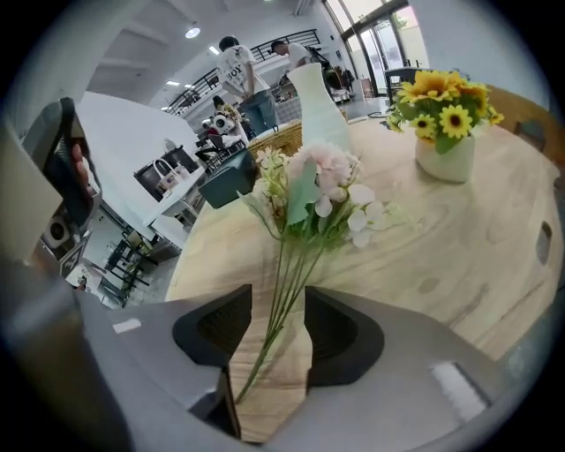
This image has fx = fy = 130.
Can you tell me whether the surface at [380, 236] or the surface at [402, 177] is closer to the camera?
the surface at [380, 236]
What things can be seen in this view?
Artificial flowers, a vase, a flower pot, a wooden table, gripper fingers and people.
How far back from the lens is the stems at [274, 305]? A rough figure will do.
15 cm
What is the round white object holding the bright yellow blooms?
It is a small white flower pot.
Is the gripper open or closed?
The gripper is open, with a gap between its fingers.
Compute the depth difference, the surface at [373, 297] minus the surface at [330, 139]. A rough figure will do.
-10 cm
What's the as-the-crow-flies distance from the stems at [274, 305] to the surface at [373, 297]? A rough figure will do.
11 cm
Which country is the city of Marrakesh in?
Marrakesh is in Morocco.
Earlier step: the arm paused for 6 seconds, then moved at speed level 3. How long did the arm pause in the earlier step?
6 seconds
